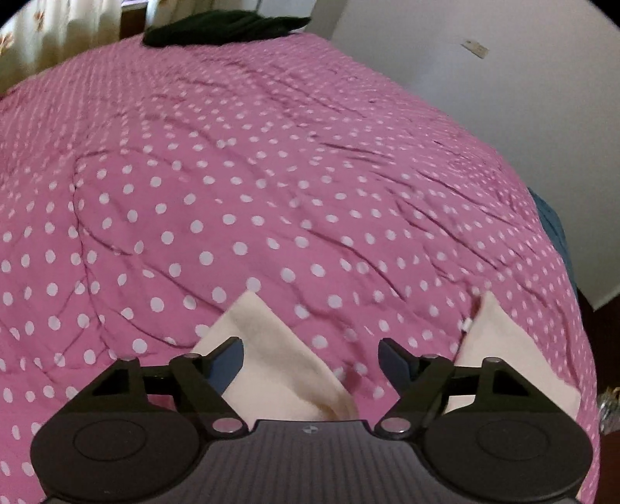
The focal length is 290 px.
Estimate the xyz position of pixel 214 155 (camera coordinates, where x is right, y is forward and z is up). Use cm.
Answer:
(-8.6, 23.2, 10.5)

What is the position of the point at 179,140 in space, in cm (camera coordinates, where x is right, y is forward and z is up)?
(-12.3, 22.8, 12.3)

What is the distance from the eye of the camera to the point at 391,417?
0.204 ft

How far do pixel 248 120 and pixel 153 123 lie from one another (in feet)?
0.359

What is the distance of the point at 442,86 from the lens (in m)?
1.445

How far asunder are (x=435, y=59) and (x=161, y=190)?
1.952 meters

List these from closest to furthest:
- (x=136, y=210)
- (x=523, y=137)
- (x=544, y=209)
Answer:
(x=136, y=210) < (x=544, y=209) < (x=523, y=137)

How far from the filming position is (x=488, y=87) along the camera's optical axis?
1285mm

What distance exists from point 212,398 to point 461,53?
2.056 meters

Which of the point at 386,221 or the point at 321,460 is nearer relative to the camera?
the point at 321,460

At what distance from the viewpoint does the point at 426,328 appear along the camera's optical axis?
237mm

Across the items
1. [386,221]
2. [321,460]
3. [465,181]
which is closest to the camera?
[321,460]

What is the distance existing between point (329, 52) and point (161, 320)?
2.991 feet

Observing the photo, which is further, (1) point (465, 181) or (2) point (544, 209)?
(2) point (544, 209)

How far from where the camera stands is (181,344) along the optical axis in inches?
6.19

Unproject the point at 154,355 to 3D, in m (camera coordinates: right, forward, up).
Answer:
(-0.095, 0.151, -0.050)

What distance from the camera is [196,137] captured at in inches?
9.45

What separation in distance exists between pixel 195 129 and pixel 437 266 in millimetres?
277

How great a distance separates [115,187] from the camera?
7.19 inches

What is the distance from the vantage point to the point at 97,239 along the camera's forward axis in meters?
0.167

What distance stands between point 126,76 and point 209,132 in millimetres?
436

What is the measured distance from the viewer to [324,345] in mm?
178
